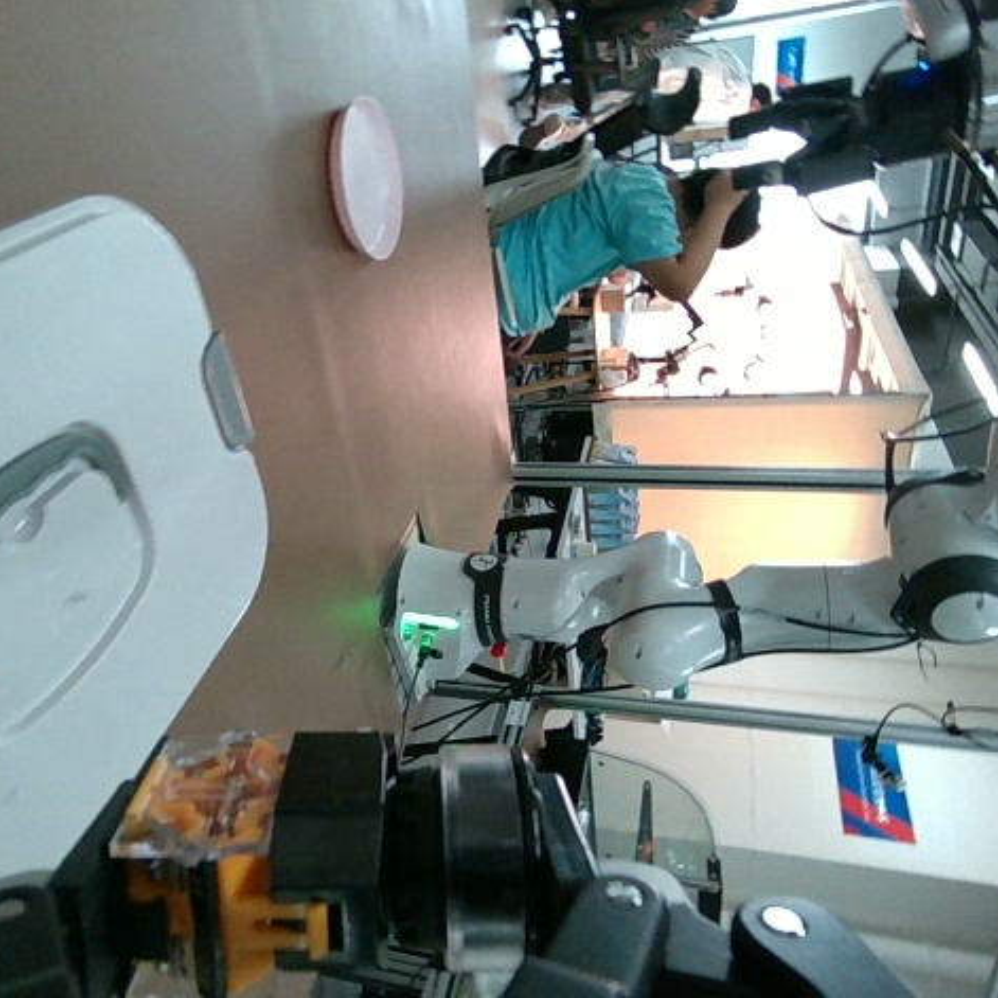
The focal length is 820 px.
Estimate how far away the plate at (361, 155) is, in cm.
97.9
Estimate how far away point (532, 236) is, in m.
2.33
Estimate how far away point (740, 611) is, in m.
0.96
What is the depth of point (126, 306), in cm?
37.9
